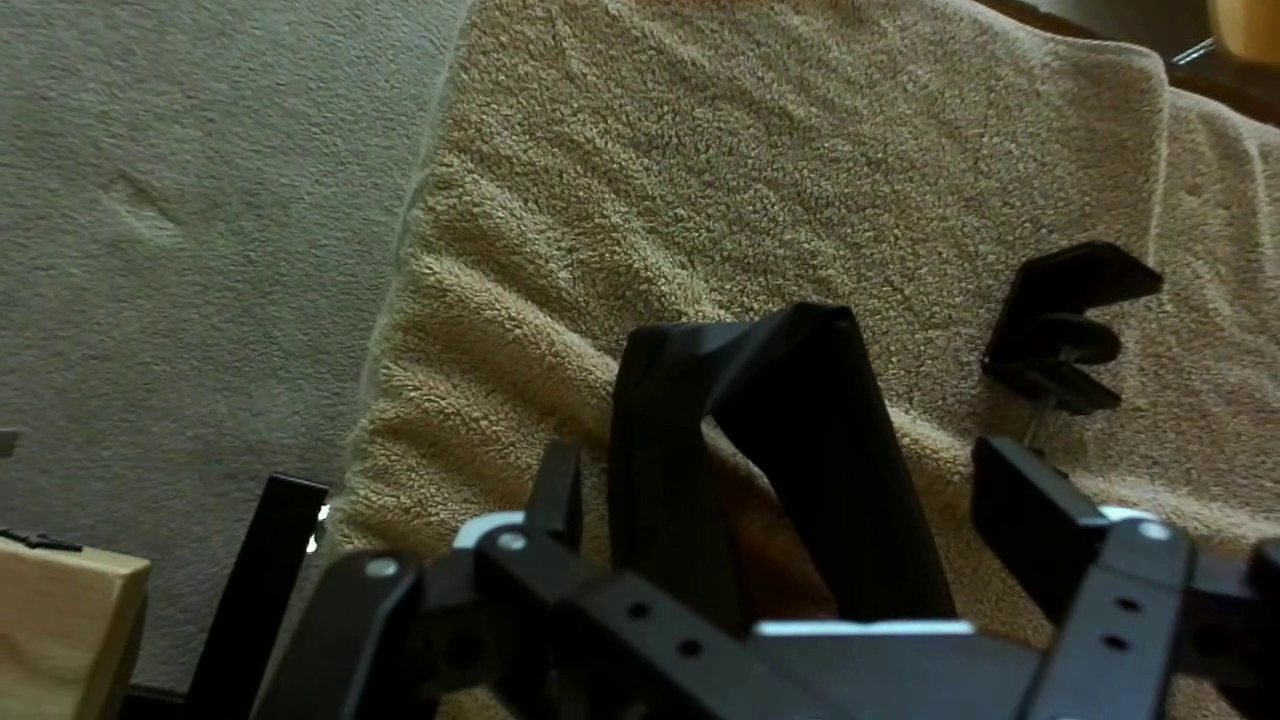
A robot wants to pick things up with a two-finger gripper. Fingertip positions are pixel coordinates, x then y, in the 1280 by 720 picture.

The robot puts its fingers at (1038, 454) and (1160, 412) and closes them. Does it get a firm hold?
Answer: No

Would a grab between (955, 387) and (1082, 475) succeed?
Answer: No

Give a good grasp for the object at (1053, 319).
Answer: [[997, 301], [1106, 371]]

